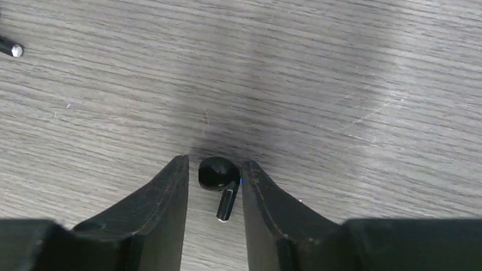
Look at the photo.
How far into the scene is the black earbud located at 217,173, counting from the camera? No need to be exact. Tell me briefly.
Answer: The camera is separated from the black earbud located at 217,173 by 15 cm.
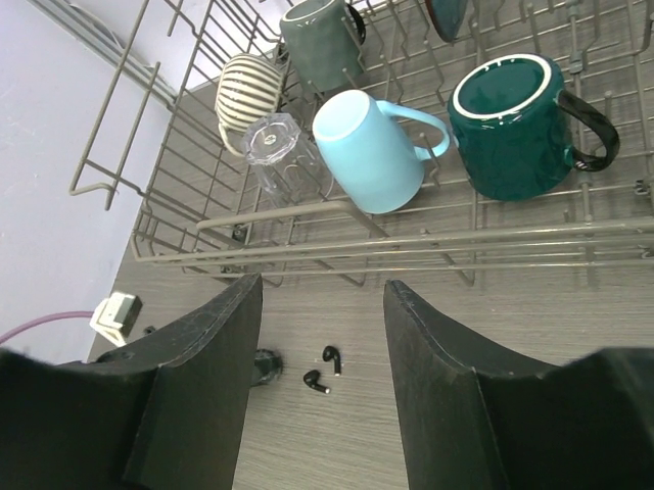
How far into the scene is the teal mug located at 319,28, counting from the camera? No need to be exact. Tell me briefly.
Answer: The camera is separated from the teal mug located at 319,28 by 45 cm.
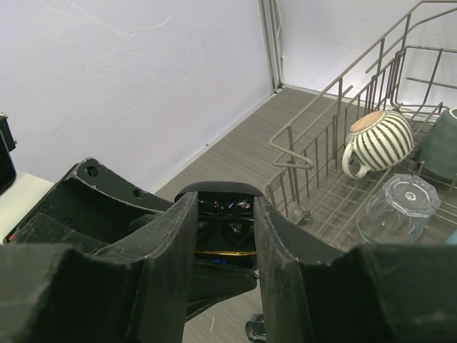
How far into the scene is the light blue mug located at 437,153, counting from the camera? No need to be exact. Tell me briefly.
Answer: The camera is separated from the light blue mug located at 437,153 by 43 cm.
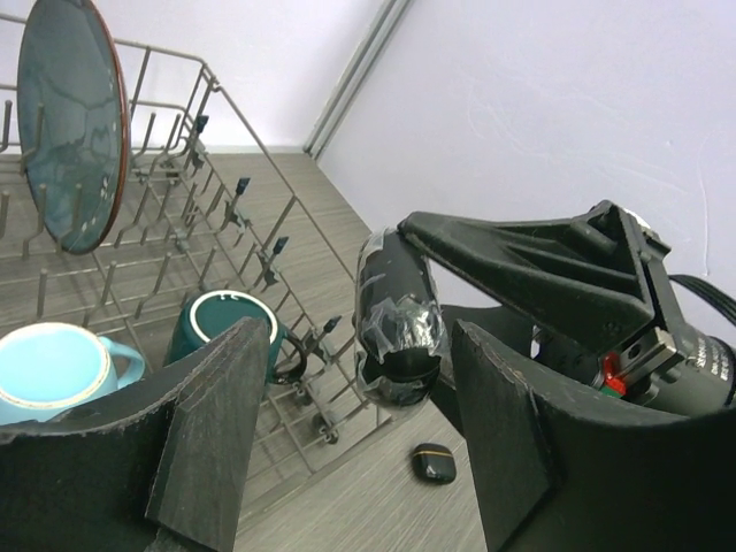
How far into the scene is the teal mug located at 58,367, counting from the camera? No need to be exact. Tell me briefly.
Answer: The camera is separated from the teal mug located at 58,367 by 24 cm.
